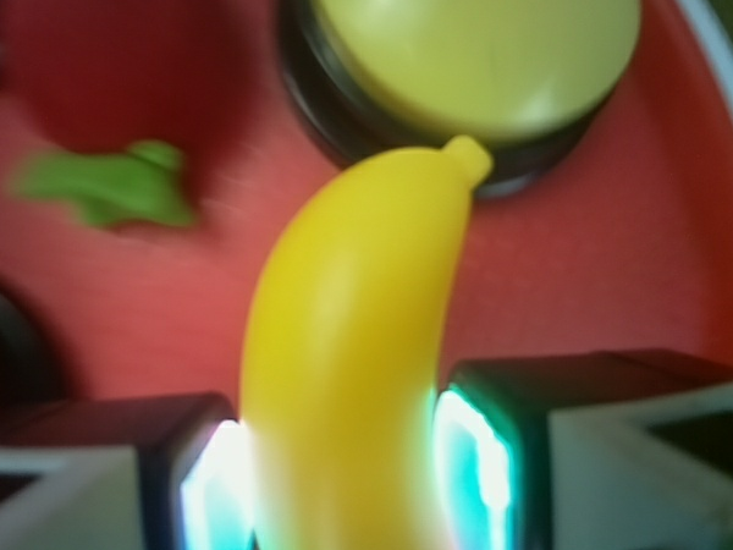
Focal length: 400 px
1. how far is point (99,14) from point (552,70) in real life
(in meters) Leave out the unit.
0.084
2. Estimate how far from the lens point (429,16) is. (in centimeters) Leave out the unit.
7.3
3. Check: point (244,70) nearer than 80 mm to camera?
No
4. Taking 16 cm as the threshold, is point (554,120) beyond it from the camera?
No
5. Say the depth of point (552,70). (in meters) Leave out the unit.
0.077
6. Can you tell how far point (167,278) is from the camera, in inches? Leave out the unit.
4.0
